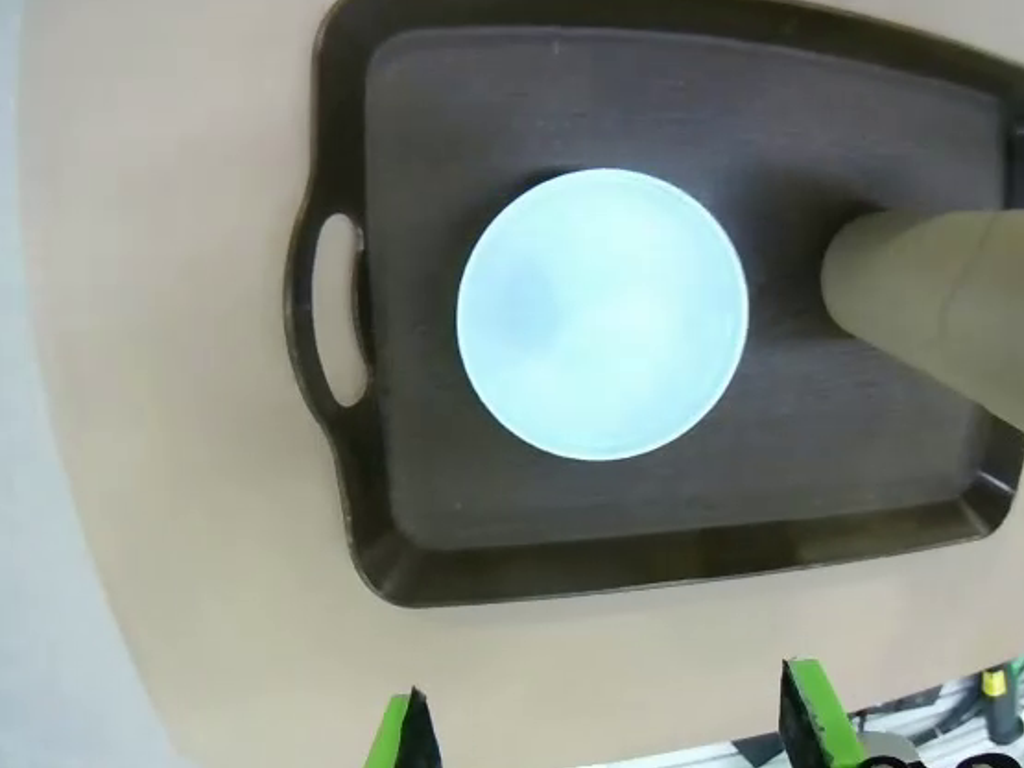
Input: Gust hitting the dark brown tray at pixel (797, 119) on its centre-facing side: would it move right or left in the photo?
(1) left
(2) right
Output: (2)
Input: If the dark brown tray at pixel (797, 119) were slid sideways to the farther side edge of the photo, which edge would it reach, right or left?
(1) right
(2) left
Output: (2)
